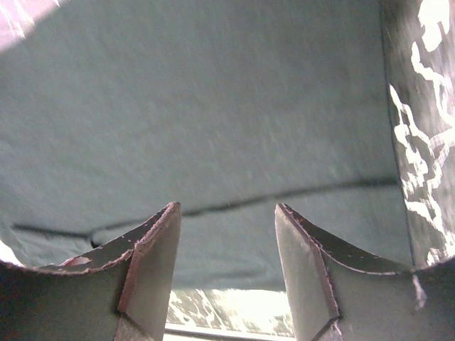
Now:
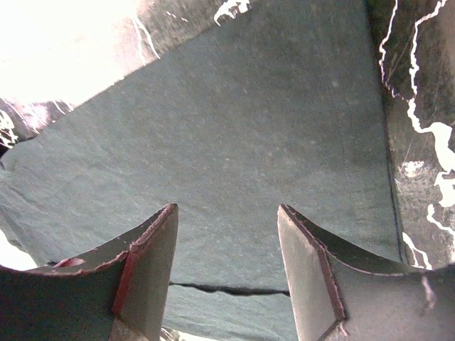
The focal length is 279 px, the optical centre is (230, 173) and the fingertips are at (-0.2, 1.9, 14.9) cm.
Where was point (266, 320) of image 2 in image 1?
[254, 243]
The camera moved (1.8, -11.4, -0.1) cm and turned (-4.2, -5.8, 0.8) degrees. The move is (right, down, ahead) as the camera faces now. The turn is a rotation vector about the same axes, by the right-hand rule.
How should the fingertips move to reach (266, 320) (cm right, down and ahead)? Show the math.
In image 1: (254, 243)
Lens distortion: small
Corrected for the turn = (254, 243) rotated by (4.2, 5.8, -0.8) degrees = (283, 222)
Parallax in y = 222 − 320 = -98 px
Pixels from centre = 222 − 173 = 49 px
Depth = (focal length × move down − pixels from centre × move ahead) ÷ parallax = (279 × (-11.4) − 49 × (-0.1)) ÷ (-98) = (-3180.6 − (-4.9)) ÷ (-98) = -3175.7 ÷ (-98) = 32.4 cm
Right of the camera ≈ 4.3 cm
Down from the camera ≈ 17.2 cm
Offset = (right, down, depth) − fingertips = (4.3, 17.2, 32.4) − (-0.2, 1.9, 14.9) = (4.5, 15.3, 17.5) cm
Between the fingers? no
